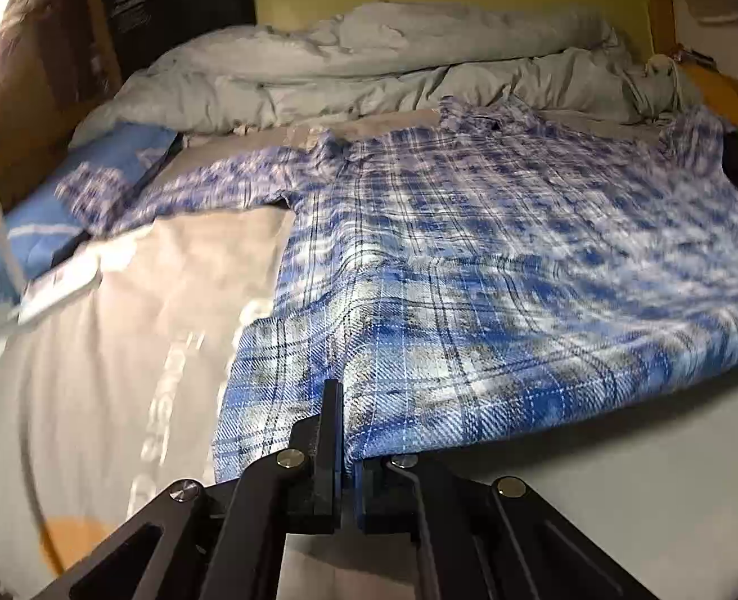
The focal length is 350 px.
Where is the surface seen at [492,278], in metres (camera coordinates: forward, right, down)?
(0.200, 0.075, -0.013)

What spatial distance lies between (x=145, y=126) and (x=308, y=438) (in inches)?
33.39

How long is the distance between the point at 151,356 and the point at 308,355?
14.0cm

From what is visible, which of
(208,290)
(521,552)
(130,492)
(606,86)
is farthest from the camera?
(606,86)

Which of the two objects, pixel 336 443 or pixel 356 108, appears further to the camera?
pixel 356 108

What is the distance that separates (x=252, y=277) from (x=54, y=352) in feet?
0.698

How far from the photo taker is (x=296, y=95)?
64.1cm

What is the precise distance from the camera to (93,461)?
0.489 ft

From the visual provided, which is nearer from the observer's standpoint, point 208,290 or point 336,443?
point 336,443

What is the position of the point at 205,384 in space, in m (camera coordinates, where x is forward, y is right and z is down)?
(0.195, -0.102, 0.053)

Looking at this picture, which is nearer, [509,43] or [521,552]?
[521,552]

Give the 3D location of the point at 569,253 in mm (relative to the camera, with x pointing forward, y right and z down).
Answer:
(219, 146, -33)

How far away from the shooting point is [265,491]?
0.066 meters

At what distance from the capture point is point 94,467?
146 millimetres

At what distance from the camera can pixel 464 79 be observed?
60.5 centimetres

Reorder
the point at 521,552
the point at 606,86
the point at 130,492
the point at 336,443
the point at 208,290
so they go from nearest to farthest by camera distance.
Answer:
the point at 521,552, the point at 336,443, the point at 130,492, the point at 208,290, the point at 606,86

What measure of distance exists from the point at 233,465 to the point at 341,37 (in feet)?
2.704

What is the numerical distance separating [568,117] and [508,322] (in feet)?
2.253

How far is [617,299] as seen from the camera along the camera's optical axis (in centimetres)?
18.2

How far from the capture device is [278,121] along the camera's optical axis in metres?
0.678

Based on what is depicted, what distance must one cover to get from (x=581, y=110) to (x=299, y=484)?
88.3 centimetres

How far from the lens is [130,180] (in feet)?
1.699

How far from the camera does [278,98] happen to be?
2.136 feet
